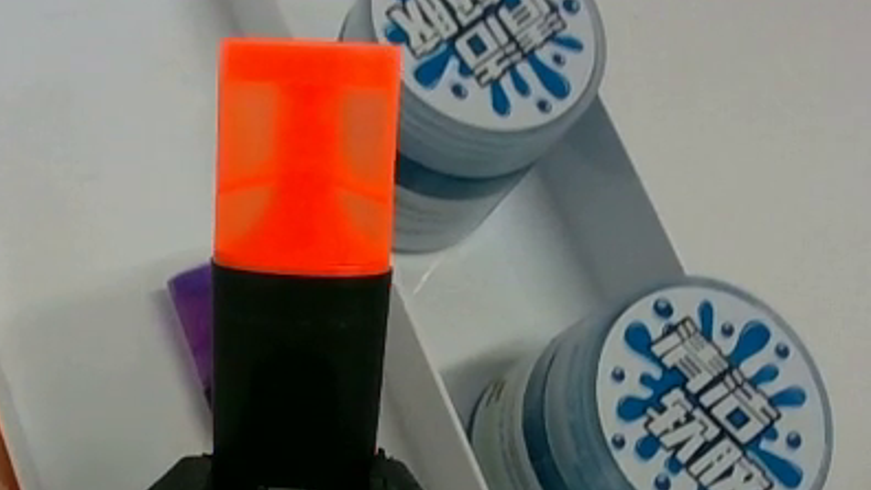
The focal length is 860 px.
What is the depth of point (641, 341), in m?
0.19
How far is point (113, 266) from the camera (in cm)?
24.3
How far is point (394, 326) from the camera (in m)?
0.23
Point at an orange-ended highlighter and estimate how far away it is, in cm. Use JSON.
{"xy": [309, 108], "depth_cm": 11.5}
